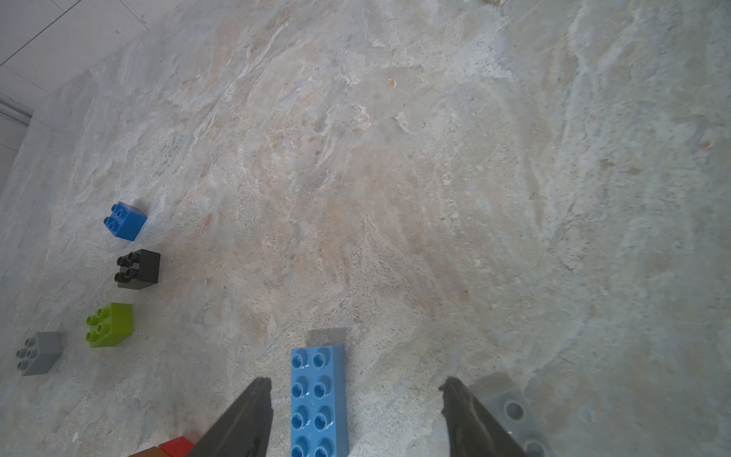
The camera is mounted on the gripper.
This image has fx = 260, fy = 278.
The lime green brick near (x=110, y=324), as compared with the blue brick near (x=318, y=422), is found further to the left in the image.
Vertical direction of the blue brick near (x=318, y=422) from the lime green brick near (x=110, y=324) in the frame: down
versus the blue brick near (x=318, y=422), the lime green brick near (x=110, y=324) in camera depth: farther
